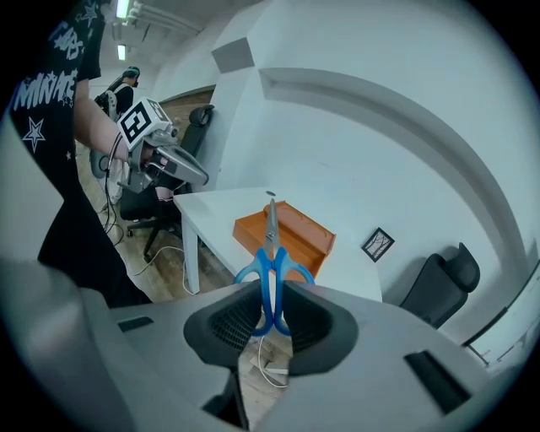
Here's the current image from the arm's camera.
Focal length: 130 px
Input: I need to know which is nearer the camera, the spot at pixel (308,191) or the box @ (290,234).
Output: Between the box @ (290,234) and the spot at pixel (308,191), the nearer to the camera turns out to be the box @ (290,234).
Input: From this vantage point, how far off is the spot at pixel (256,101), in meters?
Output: The range from the camera to the spot at pixel (256,101) is 0.710 m.
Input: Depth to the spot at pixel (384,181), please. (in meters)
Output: The z-distance from the camera to the spot at pixel (384,181) is 0.528 m.
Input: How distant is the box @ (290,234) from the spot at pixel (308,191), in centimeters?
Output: From the spot at pixel (308,191) to the box @ (290,234) it is 48.5 cm.
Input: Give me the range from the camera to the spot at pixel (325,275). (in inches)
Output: The spot at pixel (325,275) lies at roughly 13.4 in from the camera.
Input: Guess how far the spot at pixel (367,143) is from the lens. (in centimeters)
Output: The spot at pixel (367,143) has a depth from the camera of 52.7 cm.
